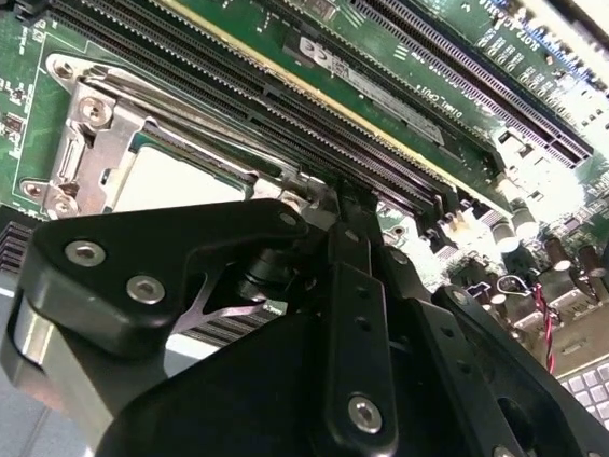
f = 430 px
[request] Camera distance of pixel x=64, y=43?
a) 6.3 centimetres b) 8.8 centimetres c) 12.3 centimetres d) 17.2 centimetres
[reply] c
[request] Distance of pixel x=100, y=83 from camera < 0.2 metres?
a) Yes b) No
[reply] a
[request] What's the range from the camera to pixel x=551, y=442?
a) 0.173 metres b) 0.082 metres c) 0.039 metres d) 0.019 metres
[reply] b
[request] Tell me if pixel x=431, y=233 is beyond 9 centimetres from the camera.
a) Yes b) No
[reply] a
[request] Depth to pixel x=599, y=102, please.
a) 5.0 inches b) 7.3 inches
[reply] a
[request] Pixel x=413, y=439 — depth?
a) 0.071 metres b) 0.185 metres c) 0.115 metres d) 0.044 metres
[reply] a
